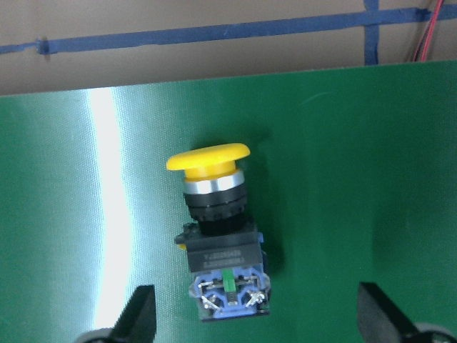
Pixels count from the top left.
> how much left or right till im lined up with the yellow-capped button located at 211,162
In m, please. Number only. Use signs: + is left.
0.020
